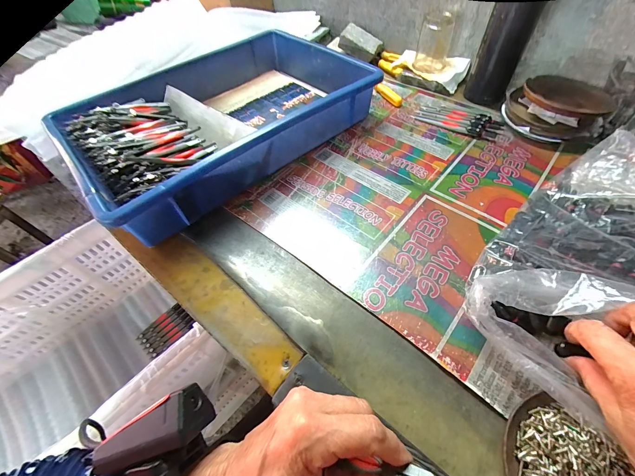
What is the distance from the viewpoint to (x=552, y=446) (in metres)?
0.199

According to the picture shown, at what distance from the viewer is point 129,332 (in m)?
0.618

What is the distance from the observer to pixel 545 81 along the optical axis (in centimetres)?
43.0

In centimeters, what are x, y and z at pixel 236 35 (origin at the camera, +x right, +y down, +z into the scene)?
(-15.4, -38.7, 52.6)

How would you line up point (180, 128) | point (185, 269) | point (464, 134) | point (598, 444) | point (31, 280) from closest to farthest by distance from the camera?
point (598, 444) < point (185, 269) < point (180, 128) < point (464, 134) < point (31, 280)

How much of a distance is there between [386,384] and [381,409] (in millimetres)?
20

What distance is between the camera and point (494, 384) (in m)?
0.234

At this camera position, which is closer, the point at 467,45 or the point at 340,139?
the point at 340,139

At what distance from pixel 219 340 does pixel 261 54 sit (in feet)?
1.797

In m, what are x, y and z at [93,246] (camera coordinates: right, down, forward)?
(-0.442, 0.017, 0.543)

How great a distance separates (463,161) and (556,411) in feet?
1.015

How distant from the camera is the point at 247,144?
0.330 meters

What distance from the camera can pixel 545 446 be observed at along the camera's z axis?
20.0 centimetres

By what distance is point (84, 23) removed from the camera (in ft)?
3.128

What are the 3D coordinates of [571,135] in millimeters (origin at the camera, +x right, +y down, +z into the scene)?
(374, -151, 406)

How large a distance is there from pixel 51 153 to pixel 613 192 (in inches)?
28.83

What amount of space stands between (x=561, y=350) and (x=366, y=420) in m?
0.190

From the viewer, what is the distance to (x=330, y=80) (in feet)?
1.652

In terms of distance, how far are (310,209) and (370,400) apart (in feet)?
0.739

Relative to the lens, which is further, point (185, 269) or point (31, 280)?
point (31, 280)

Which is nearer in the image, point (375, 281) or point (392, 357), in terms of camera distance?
point (392, 357)

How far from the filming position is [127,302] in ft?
2.132

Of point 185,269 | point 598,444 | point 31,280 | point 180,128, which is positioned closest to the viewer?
point 598,444
